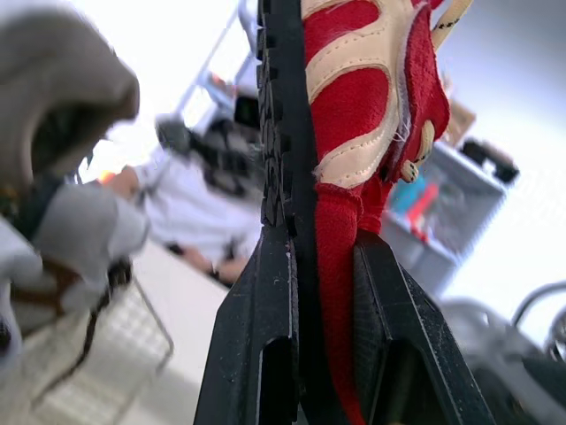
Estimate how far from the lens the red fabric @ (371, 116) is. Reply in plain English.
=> The camera is separated from the red fabric @ (371, 116) by 9.0 cm.
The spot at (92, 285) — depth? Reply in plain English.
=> The scene depth at the spot at (92, 285) is 20.0 cm.
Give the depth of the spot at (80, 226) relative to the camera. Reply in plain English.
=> From the viewpoint of this photo, the spot at (80, 226) is 19.2 cm away.
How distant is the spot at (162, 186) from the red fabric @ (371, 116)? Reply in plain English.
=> Measured point to point, the red fabric @ (371, 116) and the spot at (162, 186) are 115.3 cm apart.
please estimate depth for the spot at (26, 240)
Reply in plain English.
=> From where the picture was taken, the spot at (26, 240) is about 18.1 cm away.
